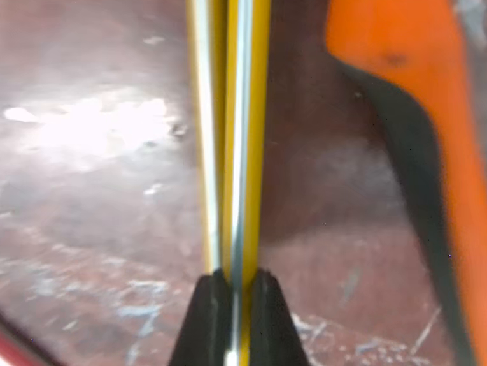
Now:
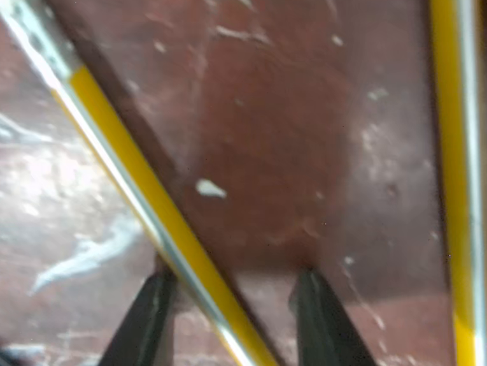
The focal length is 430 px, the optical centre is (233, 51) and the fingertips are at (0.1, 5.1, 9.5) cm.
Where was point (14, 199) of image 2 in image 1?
out of view
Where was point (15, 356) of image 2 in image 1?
out of view
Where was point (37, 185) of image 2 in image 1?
out of view
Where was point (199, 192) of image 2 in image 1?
[12, 118]
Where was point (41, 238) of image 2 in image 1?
out of view
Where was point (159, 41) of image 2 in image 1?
out of view
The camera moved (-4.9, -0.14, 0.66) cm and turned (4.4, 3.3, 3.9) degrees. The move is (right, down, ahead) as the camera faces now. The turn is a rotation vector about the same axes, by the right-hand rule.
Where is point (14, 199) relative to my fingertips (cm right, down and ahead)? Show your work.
Same point in image 1: out of view, so can't triangulate
Depth ≈ 9.0 cm
Right of the camera ≈ -4.6 cm
Down from the camera ≈ 2.9 cm
From the fingertips = (right, down, depth) - fingertips = (-4.6, 2.9, 9.0) - (0.1, 5.1, 9.5) = (-4.7, -2.2, -0.5) cm
Between the fingers? no
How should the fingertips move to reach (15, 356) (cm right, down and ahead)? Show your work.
Same point in image 1: out of view, so can't triangulate
Depth ≈ 10.5 cm
Right of the camera ≈ -5.3 cm
Down from the camera ≈ 7.0 cm
From the fingertips = (right, down, depth) - fingertips = (-5.3, 7.0, 10.5) - (0.1, 5.1, 9.5) = (-5.4, 1.9, 1.0) cm
Between the fingers? no
